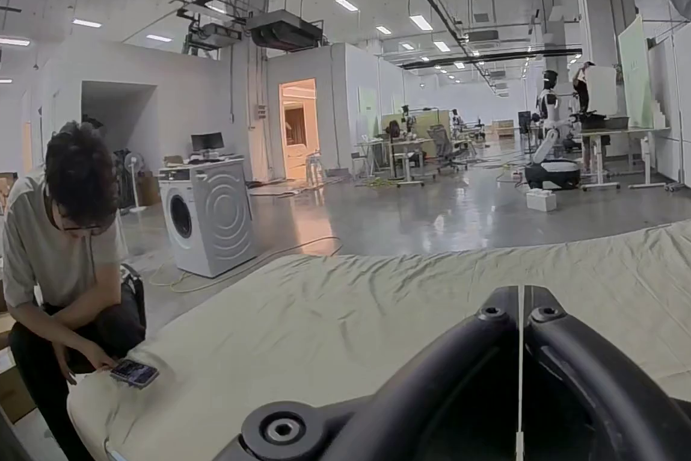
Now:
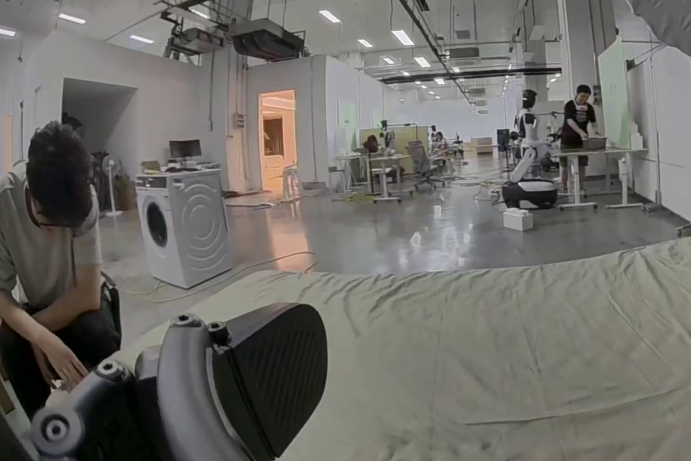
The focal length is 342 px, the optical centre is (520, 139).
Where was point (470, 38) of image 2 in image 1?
[489, 21]
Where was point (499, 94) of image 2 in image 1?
[519, 76]
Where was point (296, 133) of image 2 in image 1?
[318, 122]
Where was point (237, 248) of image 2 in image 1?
[262, 236]
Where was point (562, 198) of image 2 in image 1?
[584, 178]
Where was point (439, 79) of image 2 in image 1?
[459, 63]
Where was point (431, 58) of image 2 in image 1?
[450, 42]
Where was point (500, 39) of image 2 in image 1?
[519, 21]
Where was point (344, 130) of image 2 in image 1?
[366, 117]
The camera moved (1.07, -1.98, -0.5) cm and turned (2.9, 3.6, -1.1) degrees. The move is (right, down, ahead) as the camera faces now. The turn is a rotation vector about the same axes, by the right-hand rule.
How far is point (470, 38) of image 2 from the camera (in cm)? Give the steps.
In image 1: (489, 21)
Lens distortion: small
With the camera's turn undone = (489, 21) rotated by (-2.9, -3.6, 1.1) degrees = (470, 38)
Disparity in x = 470 - 470 = 0 px, too small to triangulate
Estimated depth: about 797.2 cm
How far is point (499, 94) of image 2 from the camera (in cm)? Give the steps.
In image 1: (519, 76)
Lens distortion: small
With the camera's turn undone = (519, 76) rotated by (-2.9, -3.6, 1.1) degrees = (499, 93)
Disparity in y = 93 - 94 = -1 px, too small to triangulate
Estimated depth: about 774.2 cm
